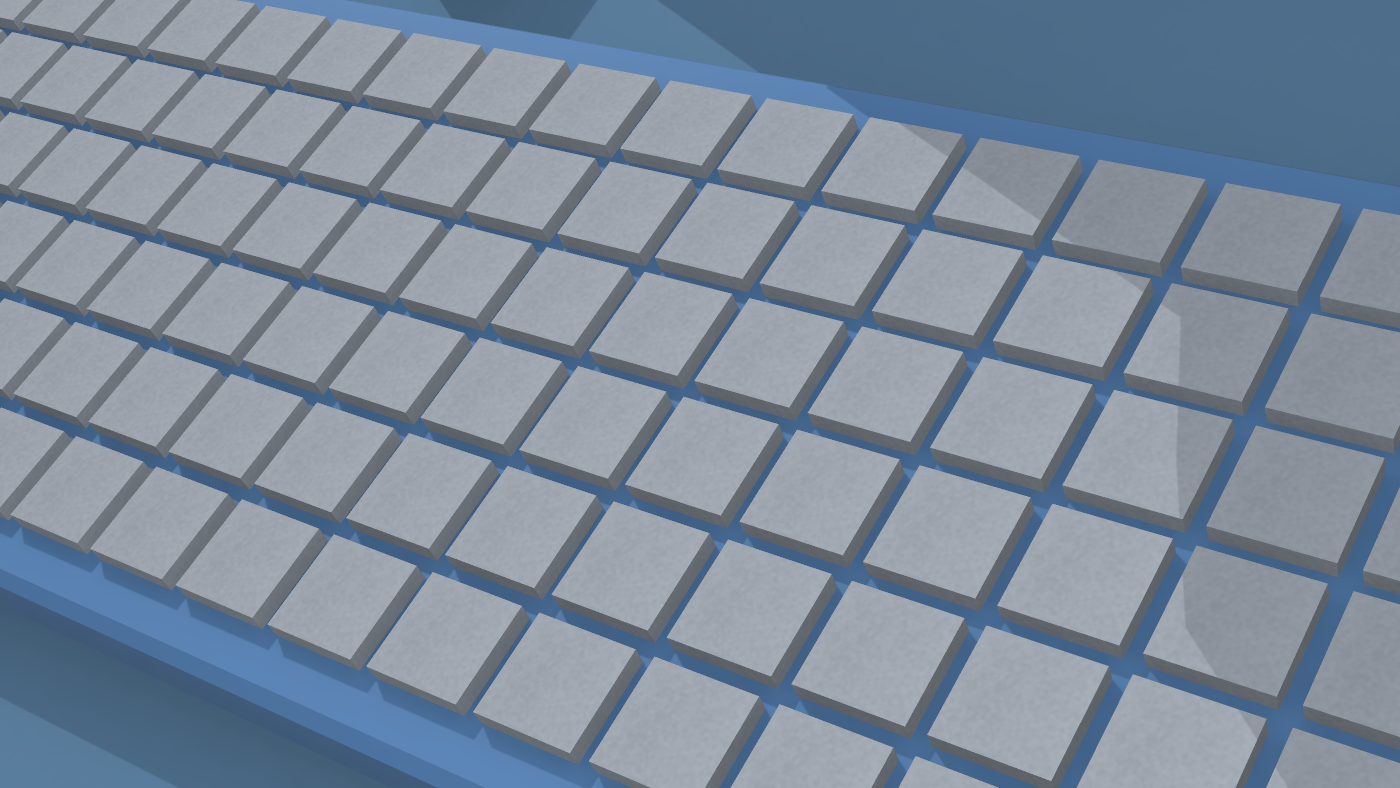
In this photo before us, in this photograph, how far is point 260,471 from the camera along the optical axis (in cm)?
29.4

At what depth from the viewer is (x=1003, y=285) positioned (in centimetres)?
27.0

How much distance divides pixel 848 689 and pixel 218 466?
11.0 centimetres

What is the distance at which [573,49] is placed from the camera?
0.34 metres

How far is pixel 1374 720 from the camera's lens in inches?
8.40

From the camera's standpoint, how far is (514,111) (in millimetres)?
327

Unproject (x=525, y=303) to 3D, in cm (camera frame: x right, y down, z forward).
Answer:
(-2.6, -1.4, 29.6)

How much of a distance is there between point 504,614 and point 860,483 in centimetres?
5.0

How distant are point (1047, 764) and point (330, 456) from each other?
4.71 inches

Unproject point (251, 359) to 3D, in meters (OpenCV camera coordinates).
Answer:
(-0.071, -0.005, 0.307)

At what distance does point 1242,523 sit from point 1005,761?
0.04 m

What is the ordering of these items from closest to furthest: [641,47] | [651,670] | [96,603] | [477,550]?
[651,670] < [477,550] < [96,603] < [641,47]

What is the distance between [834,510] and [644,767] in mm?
42

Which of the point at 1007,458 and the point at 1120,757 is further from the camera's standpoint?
the point at 1007,458

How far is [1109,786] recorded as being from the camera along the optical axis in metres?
0.22

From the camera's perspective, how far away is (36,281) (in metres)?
0.34

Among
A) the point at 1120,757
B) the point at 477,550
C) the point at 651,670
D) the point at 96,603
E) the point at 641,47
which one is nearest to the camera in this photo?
the point at 1120,757

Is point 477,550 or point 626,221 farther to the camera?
point 626,221

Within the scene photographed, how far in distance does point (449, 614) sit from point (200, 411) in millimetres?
69

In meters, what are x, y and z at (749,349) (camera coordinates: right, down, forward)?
(0.007, -0.006, 0.276)

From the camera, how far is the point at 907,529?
248 millimetres

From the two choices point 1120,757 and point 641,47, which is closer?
point 1120,757

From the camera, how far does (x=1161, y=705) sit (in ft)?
0.73
